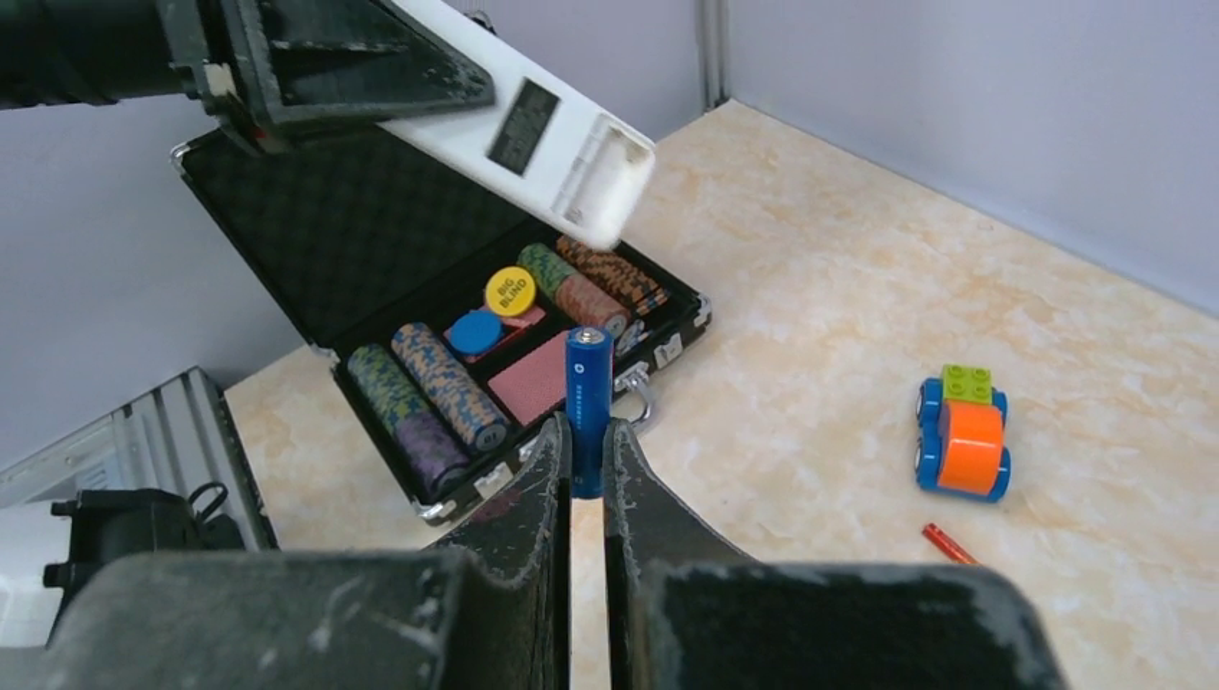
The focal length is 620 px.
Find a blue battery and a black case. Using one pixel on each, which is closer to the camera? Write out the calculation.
Blue battery: at (590, 344), depth ~ 13.6 cm
Black case: at (370, 236), depth ~ 58.3 cm
Depths: 13.6 < 58.3
Closer: blue battery
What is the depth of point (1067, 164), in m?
0.548
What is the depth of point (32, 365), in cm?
56.4
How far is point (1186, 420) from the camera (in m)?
0.449
